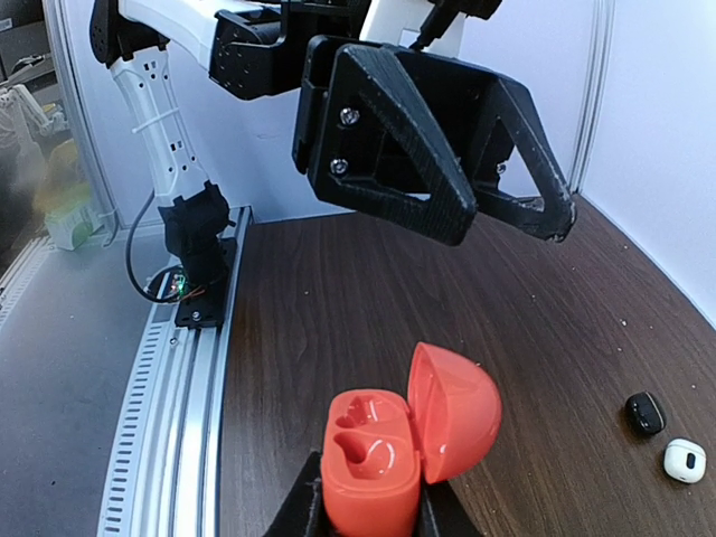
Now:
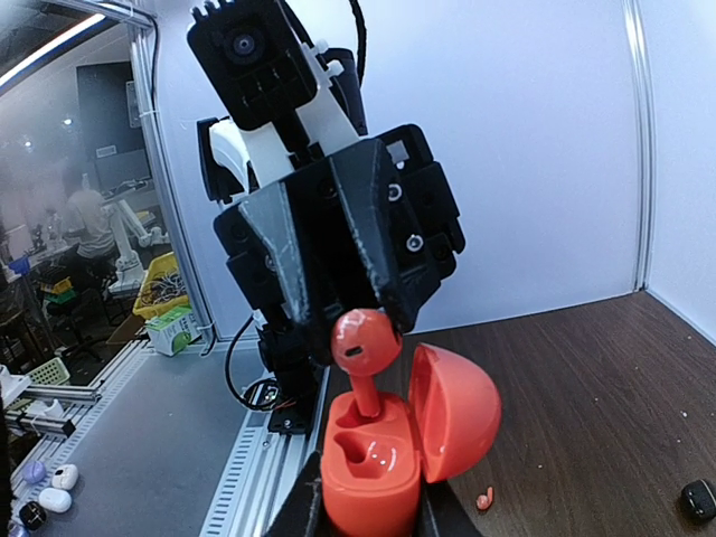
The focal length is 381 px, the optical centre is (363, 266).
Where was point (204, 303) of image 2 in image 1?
[105, 186]
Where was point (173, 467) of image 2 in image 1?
[77, 377]
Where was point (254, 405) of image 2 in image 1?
[159, 298]
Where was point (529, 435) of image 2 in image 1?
[464, 329]
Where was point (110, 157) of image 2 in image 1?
[5, 32]
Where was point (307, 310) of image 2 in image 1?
moved
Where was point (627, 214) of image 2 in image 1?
[569, 115]
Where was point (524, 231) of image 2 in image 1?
hidden
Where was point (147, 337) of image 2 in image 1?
[47, 233]
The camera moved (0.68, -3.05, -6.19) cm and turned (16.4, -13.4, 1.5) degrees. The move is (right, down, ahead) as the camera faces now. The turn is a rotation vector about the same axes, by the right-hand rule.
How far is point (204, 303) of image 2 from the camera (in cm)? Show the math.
Match in image 1: (105, 186)
Lens distortion: too large to triangulate
Depth: about 79.2 cm
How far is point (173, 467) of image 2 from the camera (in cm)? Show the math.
Match in image 1: (77, 377)
Lens distortion: too large to triangulate
Depth: about 46.5 cm
